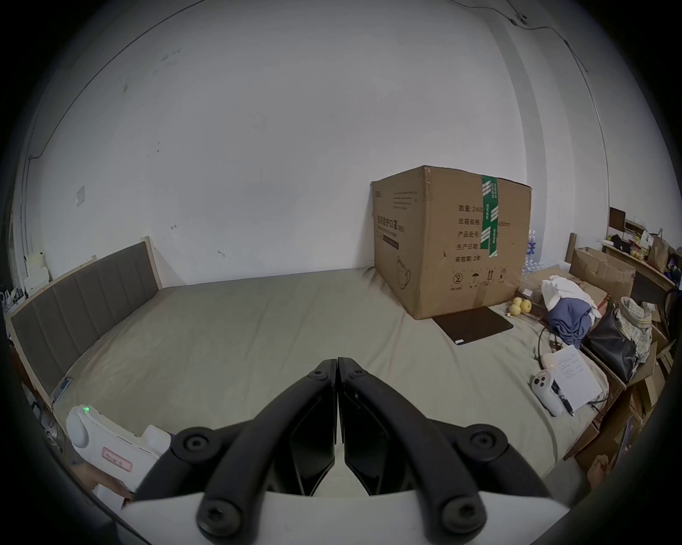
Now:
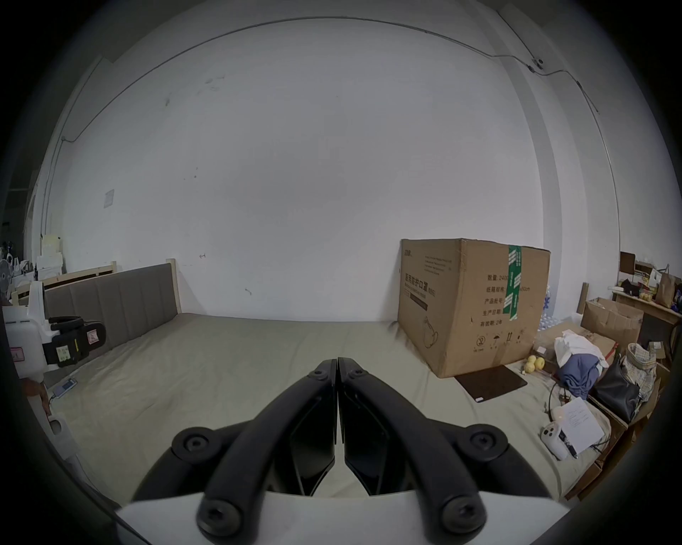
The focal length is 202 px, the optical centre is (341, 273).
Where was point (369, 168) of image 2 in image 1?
[332, 113]
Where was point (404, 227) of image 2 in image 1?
[373, 169]
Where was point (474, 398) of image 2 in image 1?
[454, 340]
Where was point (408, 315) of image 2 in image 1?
[383, 258]
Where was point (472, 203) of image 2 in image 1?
[447, 143]
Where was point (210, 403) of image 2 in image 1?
[184, 365]
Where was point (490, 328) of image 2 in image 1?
[467, 264]
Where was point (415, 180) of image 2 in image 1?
[382, 121]
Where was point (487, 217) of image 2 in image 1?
[463, 158]
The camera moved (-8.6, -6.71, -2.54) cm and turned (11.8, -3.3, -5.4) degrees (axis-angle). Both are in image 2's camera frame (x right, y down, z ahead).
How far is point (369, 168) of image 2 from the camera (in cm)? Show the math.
Match in image 1: (332, 113)
Lens distortion: too large to triangulate
Estimated depth ≈ 107.8 cm
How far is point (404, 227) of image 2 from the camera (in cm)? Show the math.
Match in image 1: (373, 169)
Lens distortion: too large to triangulate
Estimated depth ≈ 114.1 cm
